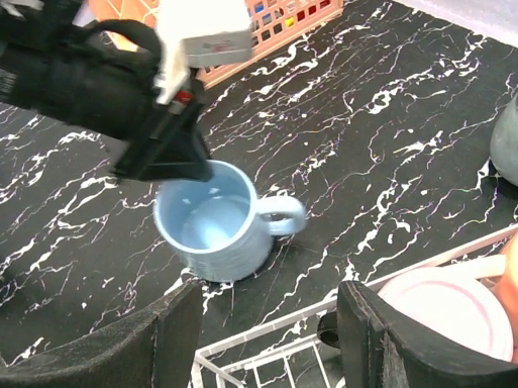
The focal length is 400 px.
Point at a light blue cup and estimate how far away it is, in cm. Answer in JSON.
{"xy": [213, 222], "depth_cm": 40.2}
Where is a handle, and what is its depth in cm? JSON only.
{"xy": [281, 205], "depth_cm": 35.5}
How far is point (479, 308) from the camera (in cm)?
22.9
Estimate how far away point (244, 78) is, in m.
0.572
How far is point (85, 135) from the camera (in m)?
0.572
